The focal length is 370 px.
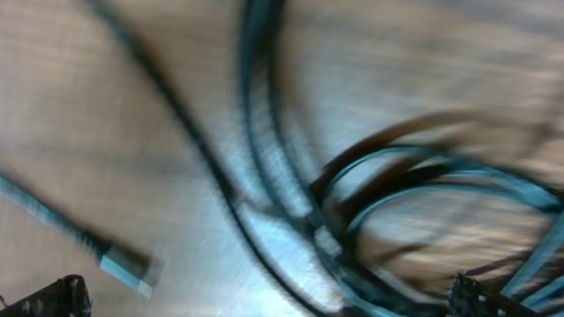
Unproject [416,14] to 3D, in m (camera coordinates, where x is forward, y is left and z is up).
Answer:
(0.112, -0.040, 0.043)

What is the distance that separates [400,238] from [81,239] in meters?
0.150

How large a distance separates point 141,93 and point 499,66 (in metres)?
0.121

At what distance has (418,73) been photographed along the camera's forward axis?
12.1cm

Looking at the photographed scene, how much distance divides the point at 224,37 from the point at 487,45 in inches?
3.22

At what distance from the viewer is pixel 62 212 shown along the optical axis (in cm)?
17.0

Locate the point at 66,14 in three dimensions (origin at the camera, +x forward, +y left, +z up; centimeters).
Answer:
(12.2, 7.2, 4.8)

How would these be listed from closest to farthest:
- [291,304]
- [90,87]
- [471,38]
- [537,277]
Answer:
[471,38] → [90,87] → [537,277] → [291,304]

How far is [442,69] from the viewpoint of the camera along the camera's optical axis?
0.393 feet

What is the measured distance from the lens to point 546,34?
0.366 feet

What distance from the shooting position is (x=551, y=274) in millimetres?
158

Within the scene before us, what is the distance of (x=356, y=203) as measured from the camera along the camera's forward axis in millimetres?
150

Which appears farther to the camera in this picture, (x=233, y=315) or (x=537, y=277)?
(x=233, y=315)

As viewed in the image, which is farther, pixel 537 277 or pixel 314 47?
pixel 537 277

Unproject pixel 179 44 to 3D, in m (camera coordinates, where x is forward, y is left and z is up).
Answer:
(0.124, 0.034, 0.038)

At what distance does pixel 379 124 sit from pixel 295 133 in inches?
1.17

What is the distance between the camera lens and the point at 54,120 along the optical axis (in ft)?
0.473

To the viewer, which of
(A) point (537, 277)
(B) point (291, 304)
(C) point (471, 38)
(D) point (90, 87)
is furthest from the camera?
(B) point (291, 304)

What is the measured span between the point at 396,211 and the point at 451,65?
0.060 m

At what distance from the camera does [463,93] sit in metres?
0.123

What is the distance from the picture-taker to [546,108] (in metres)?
0.123

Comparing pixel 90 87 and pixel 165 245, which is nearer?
pixel 90 87
